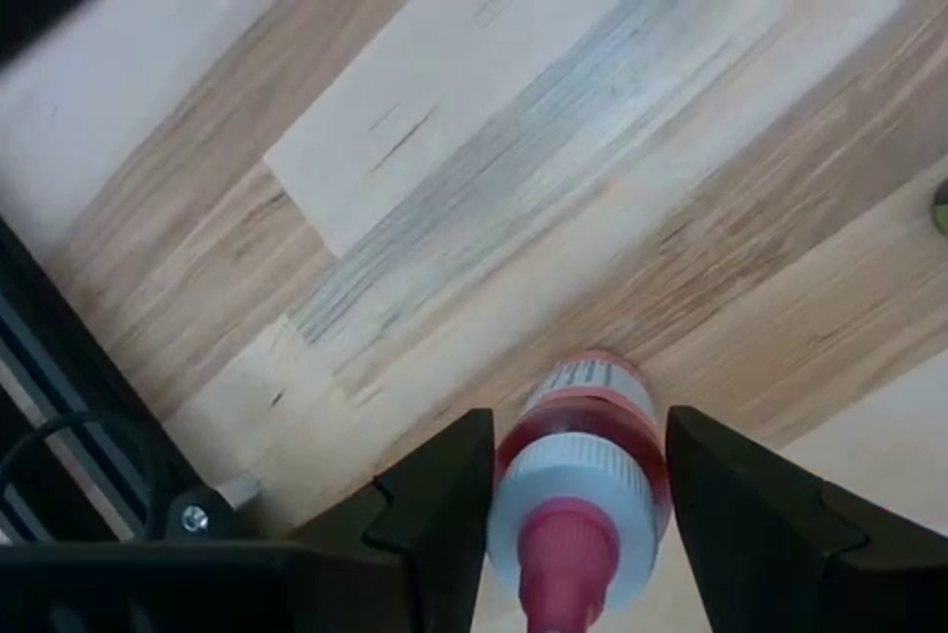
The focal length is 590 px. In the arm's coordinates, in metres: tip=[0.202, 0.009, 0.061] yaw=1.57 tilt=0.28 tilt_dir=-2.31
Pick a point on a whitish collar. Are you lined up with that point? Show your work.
Whitish collar: pixel (520, 489)
Spot straight below the gripper: (585, 437)
Error right in the picture ≈ -0.008 m
Error up in the picture ≈ -0.003 m
Picture right, in the arm's axes = (cos(yaw), sin(yaw)) = (cos(1.57), sin(1.57)) = (0.001, 1.000)
Picture up, in the arm's axes = (-sin(yaw), cos(yaw)) = (-1.000, 0.001)
Move = error right × picture right + error up × picture up = -0.008 × (0.001, 1.000) + (-0.003) × (-1.000, 0.001) = (0.003, -0.008) m
New position = tip + move = (0.202, 0.009) + (0.003, -0.008) = (0.205, 0.001) m
Length of the move = √(0.003² + (-0.008)²) = 0.009 m
Lined up (within 0.02 m)? 0.009 < 0.02, so yes
